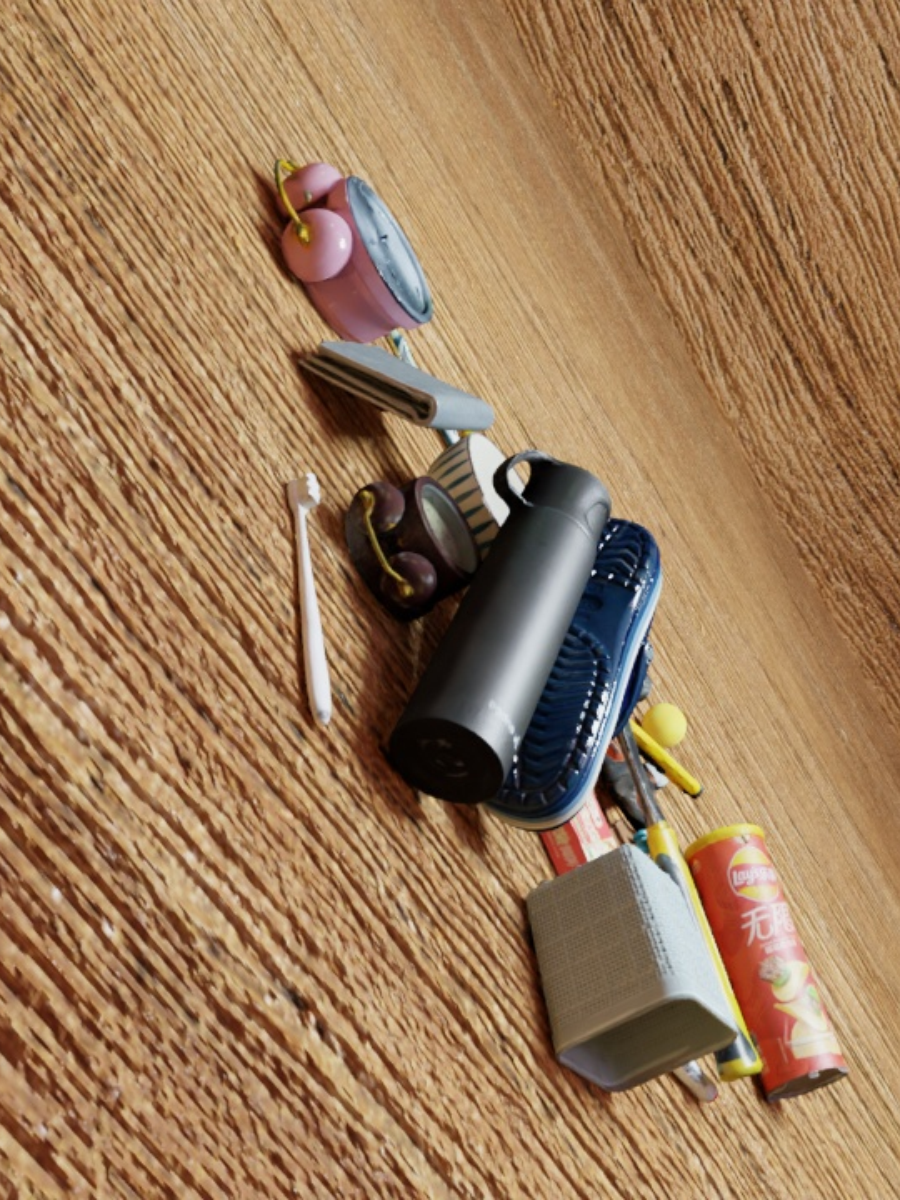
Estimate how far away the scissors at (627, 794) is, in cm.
127.0
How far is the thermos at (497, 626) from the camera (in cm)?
91.2
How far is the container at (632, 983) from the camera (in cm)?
91.8
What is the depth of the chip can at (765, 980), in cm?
126.3
